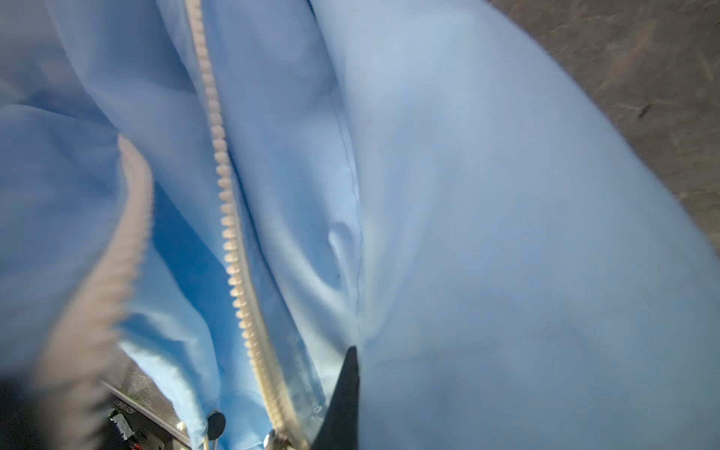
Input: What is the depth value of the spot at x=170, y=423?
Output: 318 mm
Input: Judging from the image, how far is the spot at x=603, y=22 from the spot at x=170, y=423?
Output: 516 mm
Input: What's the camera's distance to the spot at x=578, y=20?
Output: 107 mm
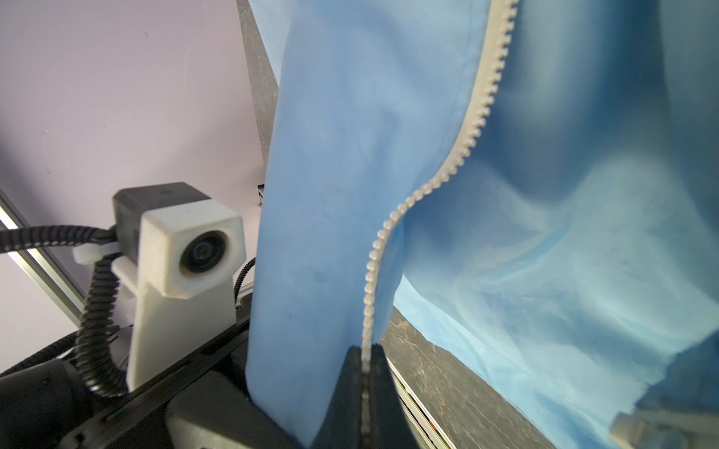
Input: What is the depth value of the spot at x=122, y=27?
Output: 371 mm
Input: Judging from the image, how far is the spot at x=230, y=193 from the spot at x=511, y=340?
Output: 600 mm
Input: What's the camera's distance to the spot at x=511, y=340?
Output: 134 mm
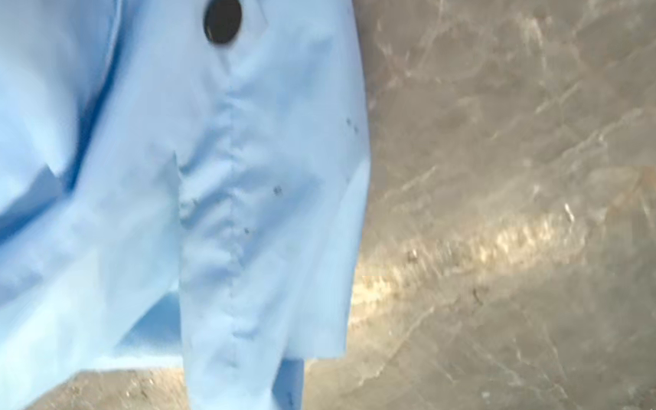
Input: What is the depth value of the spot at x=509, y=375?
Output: 252 mm
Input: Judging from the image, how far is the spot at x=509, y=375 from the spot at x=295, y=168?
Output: 134 mm
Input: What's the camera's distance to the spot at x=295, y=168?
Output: 178 mm
